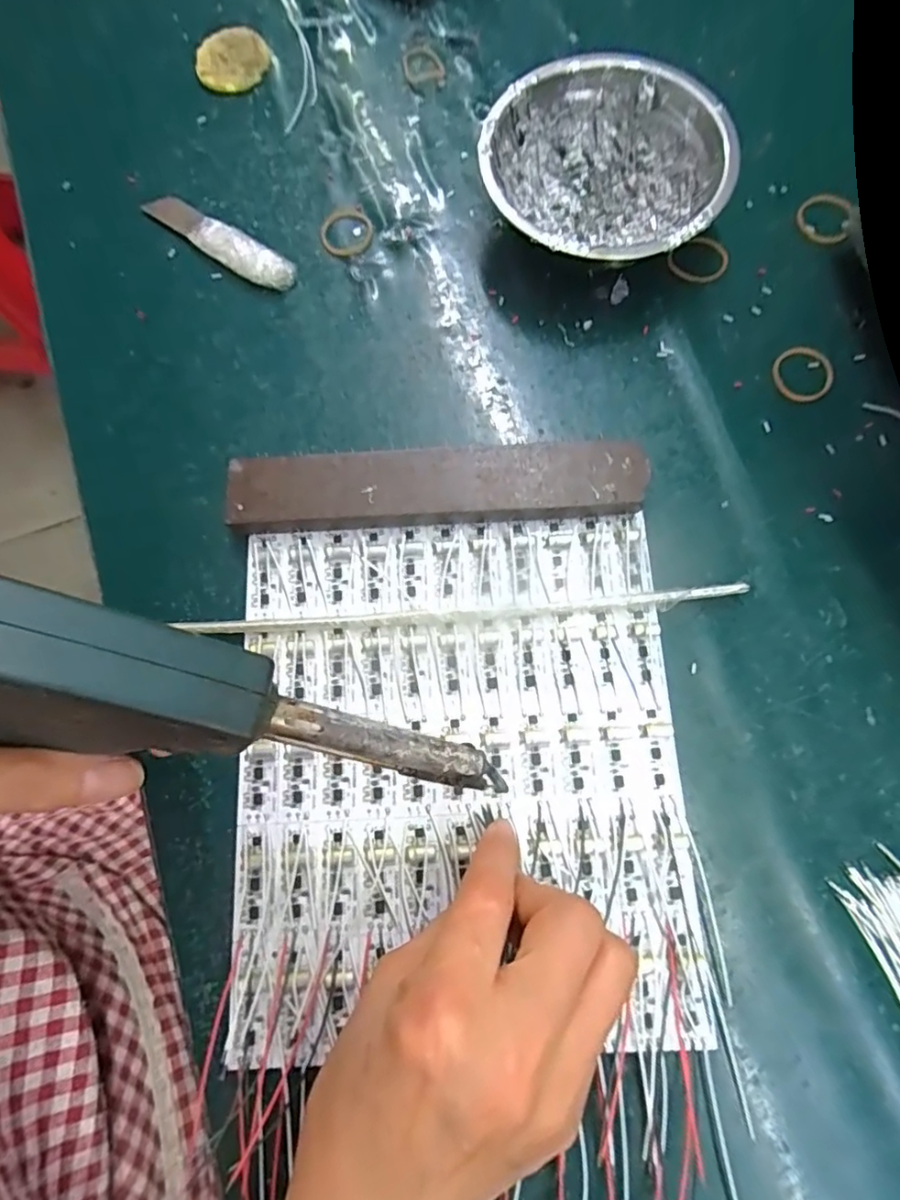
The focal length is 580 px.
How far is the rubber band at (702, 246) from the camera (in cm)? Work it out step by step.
Edges: (666, 260), (729, 260)
Actual size ≈ 3.4 cm
Apparent size = 729 − 666 = 63 px
Depth = focal length × actual size ÷ apparent size = 580 × 3.4 ÷ 63 = 31.3 cm
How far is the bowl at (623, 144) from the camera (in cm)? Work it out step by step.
Edges: (478, 158), (740, 158)
Actual size ≈ 13.9 cm
Apparent size = 740 − 478 = 262 px
Depth = focal length × actual size ÷ apparent size = 580 × 13.9 ÷ 262 = 30.8 cm
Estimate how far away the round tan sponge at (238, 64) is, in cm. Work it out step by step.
Edges: (195, 60), (272, 60)
Actual size ≈ 4.9 cm
Apparent size = 272 − 195 = 77 px
Depth = focal length × actual size ÷ apparent size = 580 × 4.9 ÷ 77 = 36.9 cm
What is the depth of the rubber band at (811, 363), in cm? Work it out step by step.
Edges: (770, 374), (835, 374)
Actual size ≈ 3.3 cm
Apparent size = 835 − 770 = 65 px
Depth = focal length × actual size ÷ apparent size = 580 × 3.3 ÷ 65 = 29.4 cm
